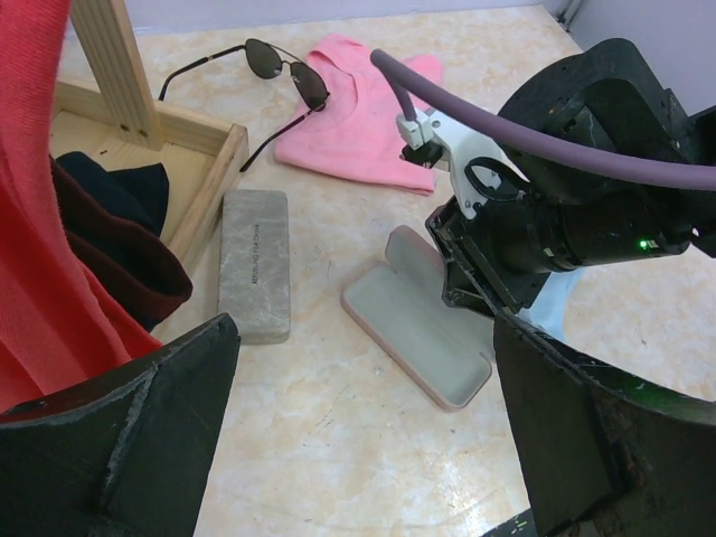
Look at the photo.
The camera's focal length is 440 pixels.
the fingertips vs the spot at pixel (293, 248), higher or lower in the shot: lower
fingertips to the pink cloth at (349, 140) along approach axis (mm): 387
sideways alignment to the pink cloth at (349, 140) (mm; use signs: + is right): -22
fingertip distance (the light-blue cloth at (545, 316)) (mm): 387
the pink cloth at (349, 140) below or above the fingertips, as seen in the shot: above
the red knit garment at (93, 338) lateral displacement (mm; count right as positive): -106
